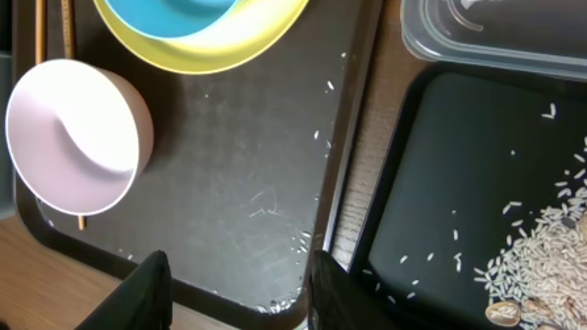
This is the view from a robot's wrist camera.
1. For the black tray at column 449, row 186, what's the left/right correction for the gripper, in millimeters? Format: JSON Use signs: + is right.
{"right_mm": 135}
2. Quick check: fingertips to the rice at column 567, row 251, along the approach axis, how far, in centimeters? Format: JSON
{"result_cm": 12.5}
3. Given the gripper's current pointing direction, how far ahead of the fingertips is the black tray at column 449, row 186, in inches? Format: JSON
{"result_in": 6.3}
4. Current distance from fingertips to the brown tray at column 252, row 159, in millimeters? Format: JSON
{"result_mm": 225}
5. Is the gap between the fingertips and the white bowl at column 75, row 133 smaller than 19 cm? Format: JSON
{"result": false}
